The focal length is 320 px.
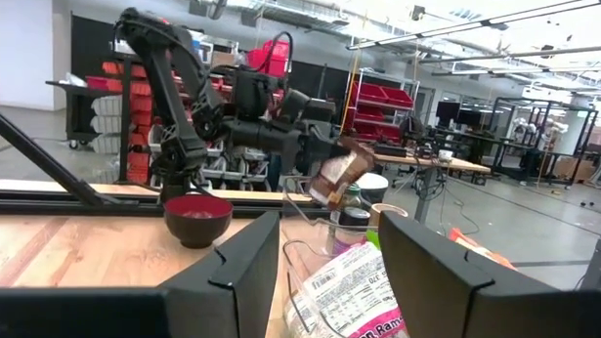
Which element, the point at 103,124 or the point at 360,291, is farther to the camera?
the point at 103,124

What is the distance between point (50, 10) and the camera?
425.9cm

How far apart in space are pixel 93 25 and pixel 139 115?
6.134ft

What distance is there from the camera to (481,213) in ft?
13.39

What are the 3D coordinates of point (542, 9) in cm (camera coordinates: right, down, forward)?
(311.5, -205.5, 403.4)

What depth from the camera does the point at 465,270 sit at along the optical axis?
0.06m

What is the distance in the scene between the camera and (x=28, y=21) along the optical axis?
4216 mm

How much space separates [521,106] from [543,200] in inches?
64.00

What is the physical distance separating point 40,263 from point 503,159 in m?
6.62

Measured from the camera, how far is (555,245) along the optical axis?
3.34 m

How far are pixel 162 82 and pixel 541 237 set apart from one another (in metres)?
4.27

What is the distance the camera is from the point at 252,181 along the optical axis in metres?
2.44

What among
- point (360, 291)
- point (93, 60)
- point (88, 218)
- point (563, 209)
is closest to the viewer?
point (360, 291)

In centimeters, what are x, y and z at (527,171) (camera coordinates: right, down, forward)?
(410.2, 4.5, 568.4)

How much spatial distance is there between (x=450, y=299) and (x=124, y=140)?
9.211 feet

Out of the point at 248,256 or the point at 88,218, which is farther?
the point at 88,218

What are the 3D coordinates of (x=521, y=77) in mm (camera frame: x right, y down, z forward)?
(3878, -1605, 5511)

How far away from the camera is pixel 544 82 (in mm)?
5533

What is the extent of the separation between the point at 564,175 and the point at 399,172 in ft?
10.99

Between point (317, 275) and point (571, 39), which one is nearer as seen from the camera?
point (317, 275)

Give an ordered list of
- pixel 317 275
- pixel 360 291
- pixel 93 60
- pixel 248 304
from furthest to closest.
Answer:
pixel 93 60 > pixel 317 275 > pixel 360 291 > pixel 248 304

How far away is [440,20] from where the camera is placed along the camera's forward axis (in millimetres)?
5060

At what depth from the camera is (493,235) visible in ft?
10.95
